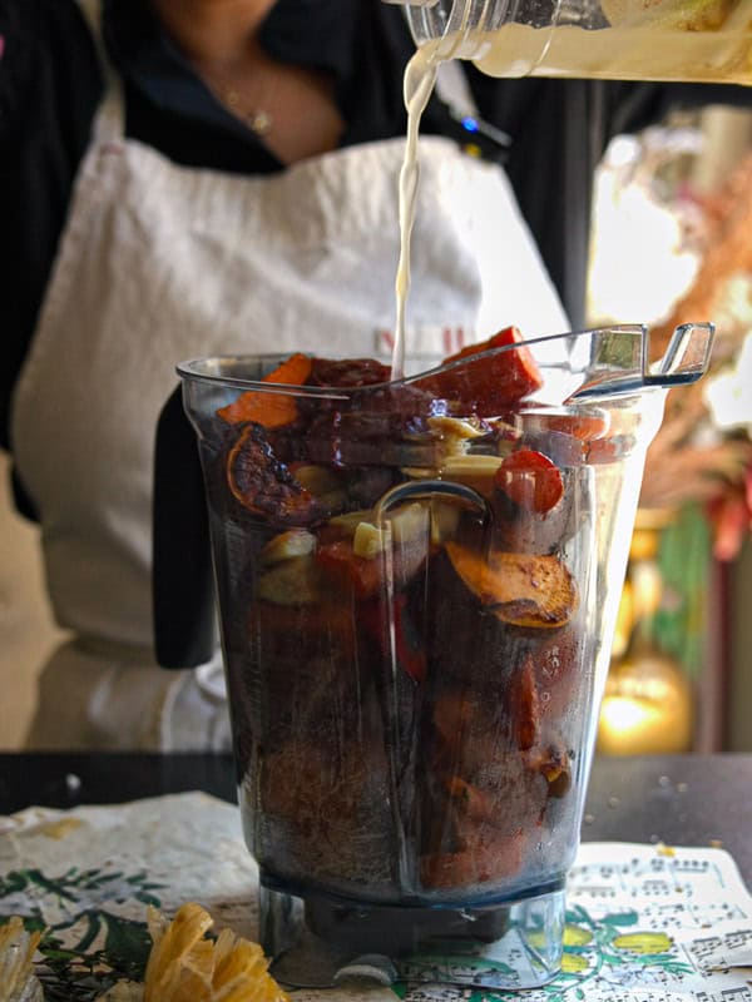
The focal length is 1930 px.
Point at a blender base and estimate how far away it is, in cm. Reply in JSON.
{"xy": [412, 941], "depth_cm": 69.8}
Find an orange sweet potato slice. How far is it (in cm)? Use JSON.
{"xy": [518, 585], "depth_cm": 65.7}
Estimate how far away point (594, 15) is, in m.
0.698
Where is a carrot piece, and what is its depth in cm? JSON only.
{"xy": [271, 401], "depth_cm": 67.6}
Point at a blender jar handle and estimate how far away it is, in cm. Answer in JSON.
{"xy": [179, 545], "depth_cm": 78.7}
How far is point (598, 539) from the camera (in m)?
0.694
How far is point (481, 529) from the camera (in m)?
0.659
